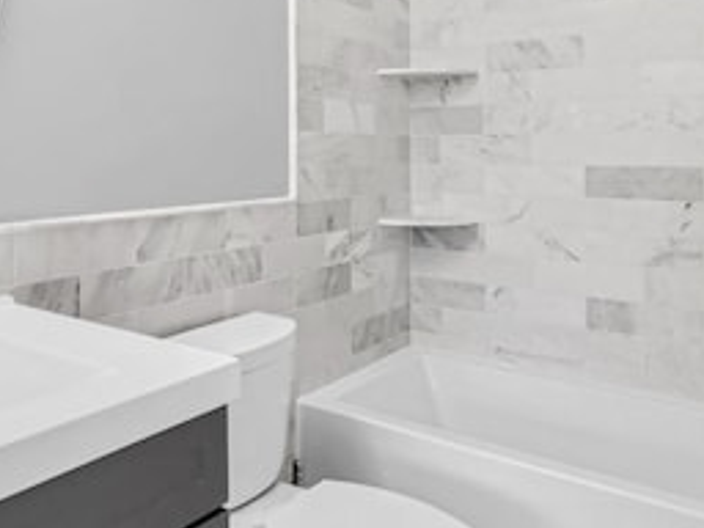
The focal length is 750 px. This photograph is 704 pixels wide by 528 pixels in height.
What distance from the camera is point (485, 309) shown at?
8.90ft

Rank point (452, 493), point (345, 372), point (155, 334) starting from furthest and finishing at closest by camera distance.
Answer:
point (345, 372)
point (452, 493)
point (155, 334)

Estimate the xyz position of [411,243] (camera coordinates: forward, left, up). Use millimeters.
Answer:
(2786, -189, 91)

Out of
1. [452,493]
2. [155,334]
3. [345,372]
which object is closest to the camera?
[155,334]

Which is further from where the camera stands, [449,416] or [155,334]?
[449,416]

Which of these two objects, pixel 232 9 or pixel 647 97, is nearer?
pixel 232 9

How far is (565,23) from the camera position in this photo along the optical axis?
2.46 metres

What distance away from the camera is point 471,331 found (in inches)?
108

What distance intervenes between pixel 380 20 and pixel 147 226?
4.23 ft

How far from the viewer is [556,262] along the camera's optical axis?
8.50 ft

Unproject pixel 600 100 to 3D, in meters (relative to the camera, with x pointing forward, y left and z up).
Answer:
(2.44, -0.74, 0.52)

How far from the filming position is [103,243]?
5.03 ft

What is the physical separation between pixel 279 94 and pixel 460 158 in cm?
84

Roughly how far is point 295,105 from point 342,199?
0.38 metres

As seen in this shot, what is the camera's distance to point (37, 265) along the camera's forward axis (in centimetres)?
139

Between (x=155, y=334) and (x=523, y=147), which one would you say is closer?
(x=155, y=334)

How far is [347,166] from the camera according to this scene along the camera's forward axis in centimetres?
240

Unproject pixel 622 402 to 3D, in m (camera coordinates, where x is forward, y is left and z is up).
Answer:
(2.49, -0.77, -0.38)

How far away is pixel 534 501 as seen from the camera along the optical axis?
6.40 ft

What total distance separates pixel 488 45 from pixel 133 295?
1.58 meters

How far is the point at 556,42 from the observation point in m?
2.48

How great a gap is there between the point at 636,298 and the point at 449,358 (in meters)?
0.62

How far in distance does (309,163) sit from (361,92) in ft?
1.30
